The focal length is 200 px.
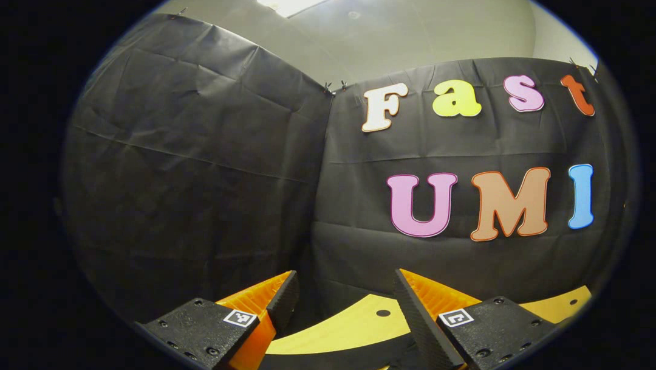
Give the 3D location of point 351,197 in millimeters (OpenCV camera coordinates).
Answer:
(118, 71, 947)

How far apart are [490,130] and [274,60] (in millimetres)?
1140

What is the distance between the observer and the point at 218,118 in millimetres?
594

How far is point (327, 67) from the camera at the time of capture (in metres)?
1.833

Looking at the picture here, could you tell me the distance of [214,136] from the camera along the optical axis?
0.586m

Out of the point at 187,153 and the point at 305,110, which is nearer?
the point at 187,153

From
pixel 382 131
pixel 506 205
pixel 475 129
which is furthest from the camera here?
pixel 382 131

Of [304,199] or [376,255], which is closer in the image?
[376,255]

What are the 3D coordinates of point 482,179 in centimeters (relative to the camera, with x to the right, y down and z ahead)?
(59.6, -2.0, 57.0)

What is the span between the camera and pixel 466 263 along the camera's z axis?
1.787 feet

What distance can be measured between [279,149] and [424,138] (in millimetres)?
667

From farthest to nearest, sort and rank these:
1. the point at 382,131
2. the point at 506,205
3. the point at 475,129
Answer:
1. the point at 382,131
2. the point at 475,129
3. the point at 506,205

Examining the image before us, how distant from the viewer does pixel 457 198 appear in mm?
627

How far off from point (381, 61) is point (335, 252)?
6.398 ft

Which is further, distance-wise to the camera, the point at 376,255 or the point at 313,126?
the point at 313,126

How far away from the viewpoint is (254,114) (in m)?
0.732

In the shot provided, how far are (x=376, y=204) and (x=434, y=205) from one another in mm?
267

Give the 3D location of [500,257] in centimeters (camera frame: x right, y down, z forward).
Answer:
(64.1, 32.6, 45.6)

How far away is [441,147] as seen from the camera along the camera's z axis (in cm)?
70.9

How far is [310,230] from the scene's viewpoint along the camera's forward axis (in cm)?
103.4

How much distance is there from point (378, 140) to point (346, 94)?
1.699ft

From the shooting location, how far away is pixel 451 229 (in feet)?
2.033

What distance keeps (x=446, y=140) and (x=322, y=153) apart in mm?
690
